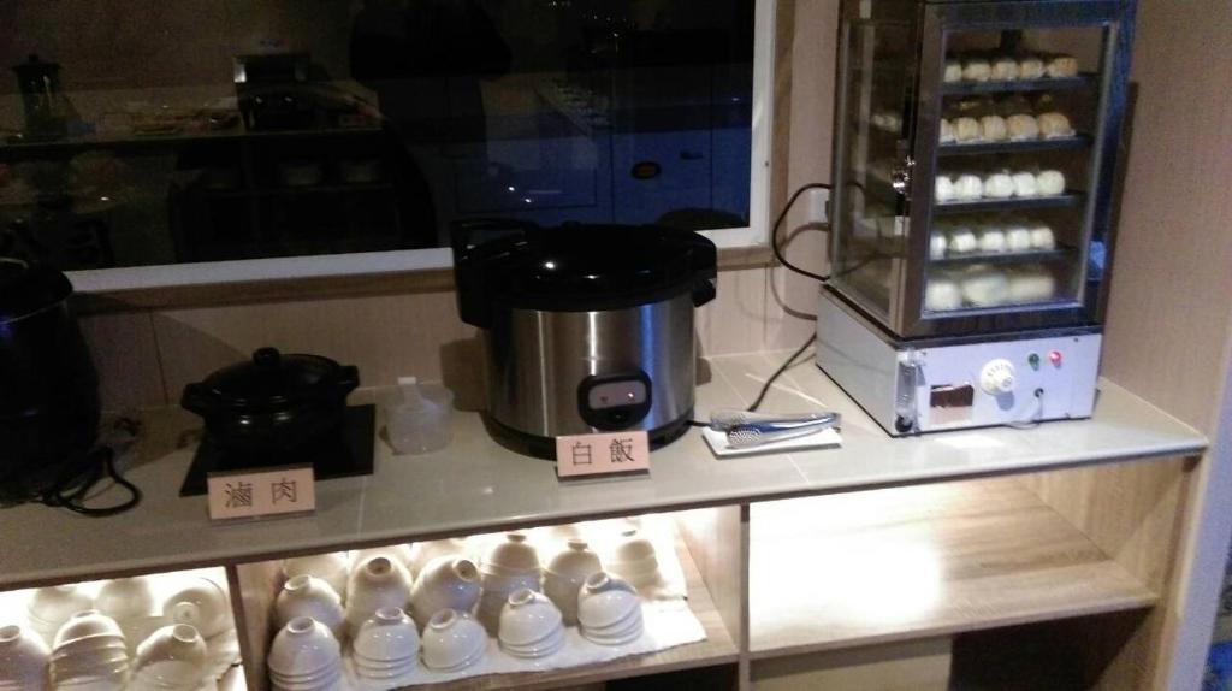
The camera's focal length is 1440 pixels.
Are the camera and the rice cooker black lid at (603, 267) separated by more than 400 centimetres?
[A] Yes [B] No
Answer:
[B] No
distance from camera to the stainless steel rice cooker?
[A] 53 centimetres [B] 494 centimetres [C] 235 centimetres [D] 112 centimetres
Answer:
[C] 235 centimetres
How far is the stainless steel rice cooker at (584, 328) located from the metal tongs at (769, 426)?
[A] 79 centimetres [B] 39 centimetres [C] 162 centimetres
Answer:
[B] 39 centimetres
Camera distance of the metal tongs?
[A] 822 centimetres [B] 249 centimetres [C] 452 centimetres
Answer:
[B] 249 centimetres
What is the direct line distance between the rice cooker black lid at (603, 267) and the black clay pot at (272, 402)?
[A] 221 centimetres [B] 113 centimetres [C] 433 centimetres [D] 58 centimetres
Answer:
[D] 58 centimetres
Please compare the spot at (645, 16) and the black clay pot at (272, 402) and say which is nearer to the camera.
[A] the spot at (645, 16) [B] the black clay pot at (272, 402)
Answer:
[B] the black clay pot at (272, 402)
